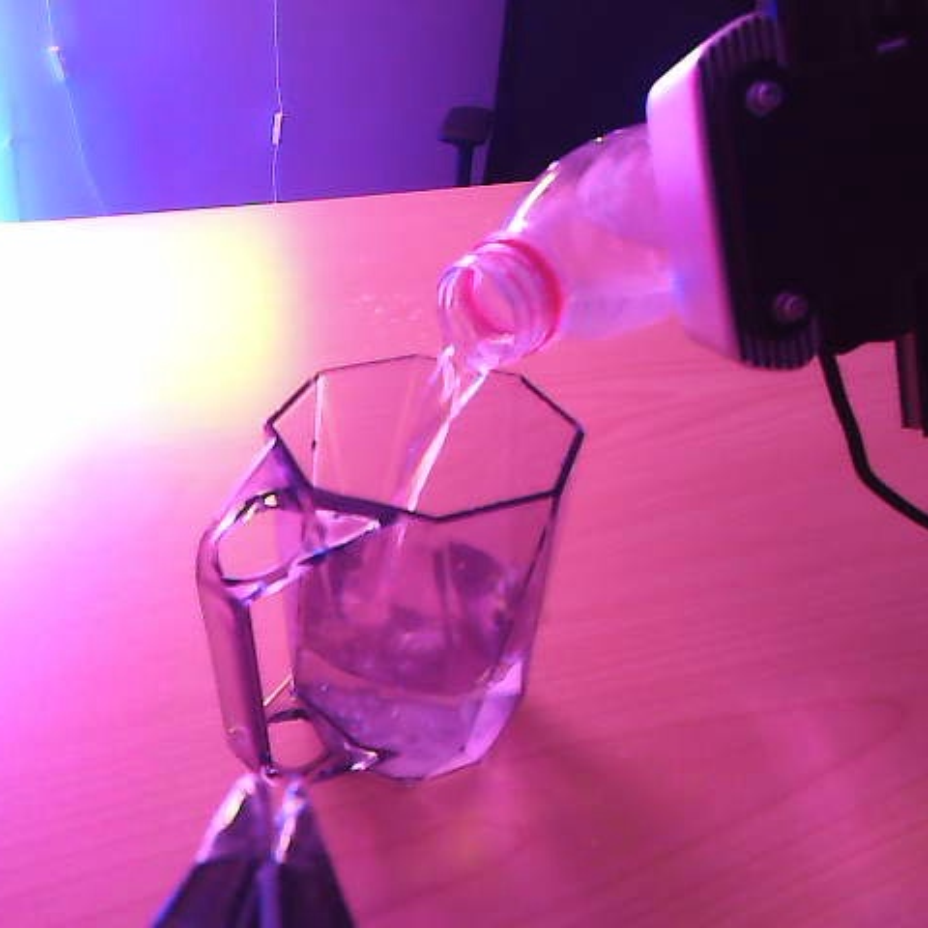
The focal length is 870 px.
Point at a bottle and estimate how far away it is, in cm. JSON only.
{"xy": [579, 265], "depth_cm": 23.4}
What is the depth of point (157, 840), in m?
0.240
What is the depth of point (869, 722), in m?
0.280
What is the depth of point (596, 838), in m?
0.243
